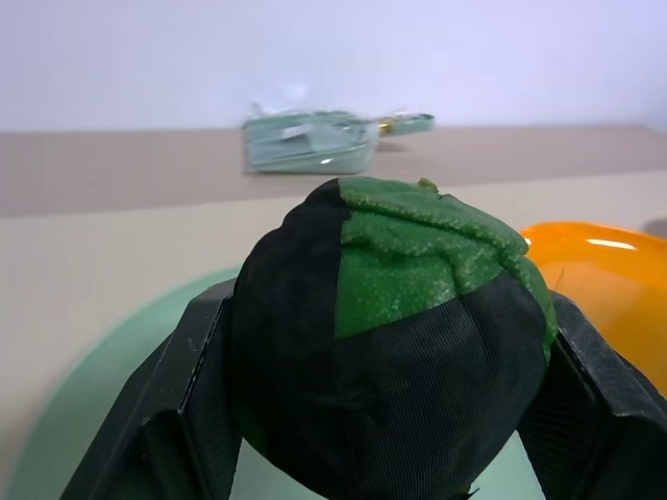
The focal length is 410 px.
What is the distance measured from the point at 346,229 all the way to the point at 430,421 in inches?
1.19

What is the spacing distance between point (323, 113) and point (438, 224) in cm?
46.8

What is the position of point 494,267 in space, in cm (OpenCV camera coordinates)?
(2.5, 0.2, 6.4)

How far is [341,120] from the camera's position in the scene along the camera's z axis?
474 millimetres

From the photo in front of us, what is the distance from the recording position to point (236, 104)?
474 mm

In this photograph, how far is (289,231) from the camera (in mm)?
70

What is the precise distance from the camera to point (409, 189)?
72mm

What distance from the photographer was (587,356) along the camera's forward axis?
2.53 inches

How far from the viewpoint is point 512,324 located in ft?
0.202

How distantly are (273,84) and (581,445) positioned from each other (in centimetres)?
48.5

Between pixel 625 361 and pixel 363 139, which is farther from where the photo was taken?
pixel 363 139

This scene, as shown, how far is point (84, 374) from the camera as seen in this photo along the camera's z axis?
16.1 cm

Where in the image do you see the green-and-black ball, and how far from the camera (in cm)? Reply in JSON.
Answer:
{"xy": [388, 333], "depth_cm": 5.7}

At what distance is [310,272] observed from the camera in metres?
0.063

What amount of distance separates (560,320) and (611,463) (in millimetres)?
22

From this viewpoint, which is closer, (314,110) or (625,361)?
(625,361)

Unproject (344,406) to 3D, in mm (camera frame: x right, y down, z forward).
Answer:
(1, 22, 57)

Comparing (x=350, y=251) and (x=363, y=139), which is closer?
(x=350, y=251)
